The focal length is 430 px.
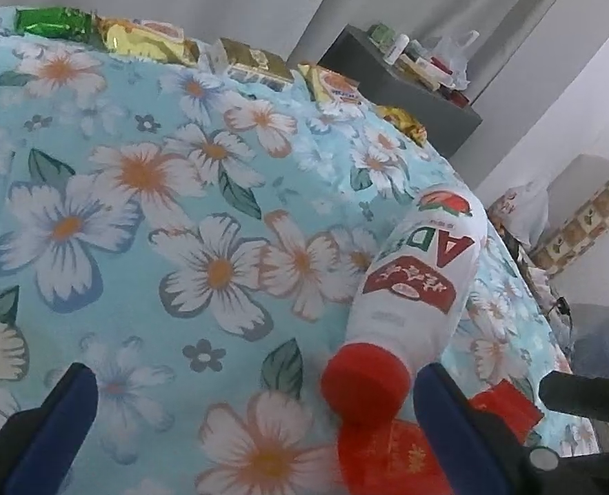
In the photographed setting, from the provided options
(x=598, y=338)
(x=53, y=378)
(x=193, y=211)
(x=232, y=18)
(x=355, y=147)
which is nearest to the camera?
(x=53, y=378)

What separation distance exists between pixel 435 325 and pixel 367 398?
50 millimetres

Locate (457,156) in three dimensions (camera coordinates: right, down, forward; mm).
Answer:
(616, -359, 1599)

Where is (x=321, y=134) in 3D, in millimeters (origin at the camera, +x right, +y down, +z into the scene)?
(15, -94, 347)

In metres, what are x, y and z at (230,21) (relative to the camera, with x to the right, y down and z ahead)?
(-0.178, -0.598, 1.002)

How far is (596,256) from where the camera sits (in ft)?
5.124

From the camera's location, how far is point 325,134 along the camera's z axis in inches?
13.73

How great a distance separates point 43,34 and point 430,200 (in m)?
0.317

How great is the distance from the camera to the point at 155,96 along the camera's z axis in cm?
26.1

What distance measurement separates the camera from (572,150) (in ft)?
5.176

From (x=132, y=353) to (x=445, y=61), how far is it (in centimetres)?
152.8

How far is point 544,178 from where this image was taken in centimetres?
168.4

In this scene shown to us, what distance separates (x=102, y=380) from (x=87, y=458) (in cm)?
3.0

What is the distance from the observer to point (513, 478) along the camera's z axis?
0.066 metres

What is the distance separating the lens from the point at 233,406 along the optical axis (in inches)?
6.29

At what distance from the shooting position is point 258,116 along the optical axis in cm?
31.2

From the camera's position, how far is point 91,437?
0.121 meters

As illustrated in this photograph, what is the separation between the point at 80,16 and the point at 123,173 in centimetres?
20.3

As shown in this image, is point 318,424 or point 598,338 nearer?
point 318,424

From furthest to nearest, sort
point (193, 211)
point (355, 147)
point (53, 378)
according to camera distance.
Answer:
point (355, 147)
point (193, 211)
point (53, 378)

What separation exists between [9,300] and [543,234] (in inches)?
79.03

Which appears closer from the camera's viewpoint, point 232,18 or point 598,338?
point 232,18

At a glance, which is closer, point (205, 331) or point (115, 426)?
point (115, 426)
